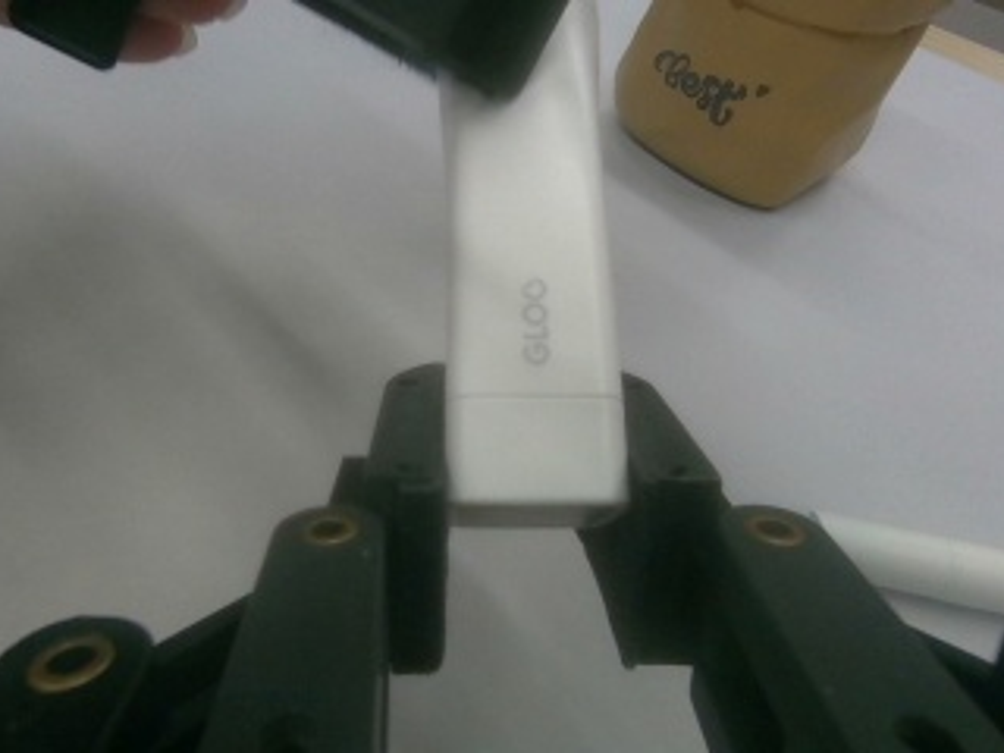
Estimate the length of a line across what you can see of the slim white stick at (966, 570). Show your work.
True size ≈ 1.3 cm
Edge pixels: (959, 605), (972, 544)
Apparent size = √((972 - 959)² + (605 - 544)²) = 62 px
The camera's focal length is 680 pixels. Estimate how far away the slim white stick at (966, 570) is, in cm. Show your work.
Distance from the camera = focal length · true size / apparent size = 680 · 1.3 / 62 = 14.3 cm
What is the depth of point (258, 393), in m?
0.164
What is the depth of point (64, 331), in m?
0.172
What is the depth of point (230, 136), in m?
0.232
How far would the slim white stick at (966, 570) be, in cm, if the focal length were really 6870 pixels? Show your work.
Distance from the camera = focal length · true size / apparent size = 6870 · 1.3 / 62 = 144.0 cm
